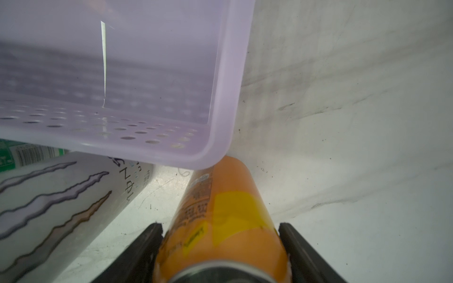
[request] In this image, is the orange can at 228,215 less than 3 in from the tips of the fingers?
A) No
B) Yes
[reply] B
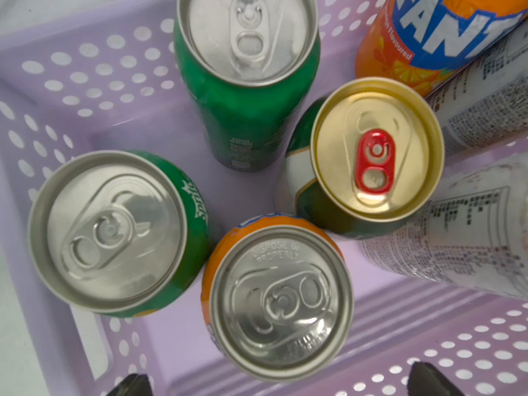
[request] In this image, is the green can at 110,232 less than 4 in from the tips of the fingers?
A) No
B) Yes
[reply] B
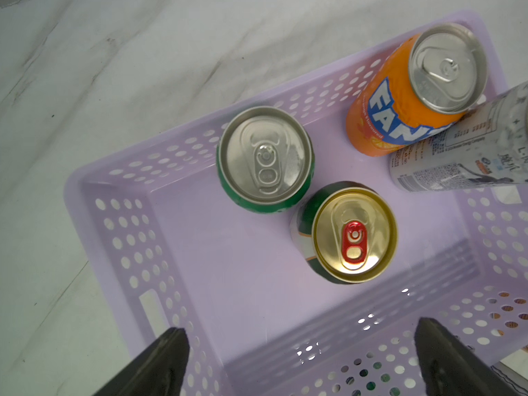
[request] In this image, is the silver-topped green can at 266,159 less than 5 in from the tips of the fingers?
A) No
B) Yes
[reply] B
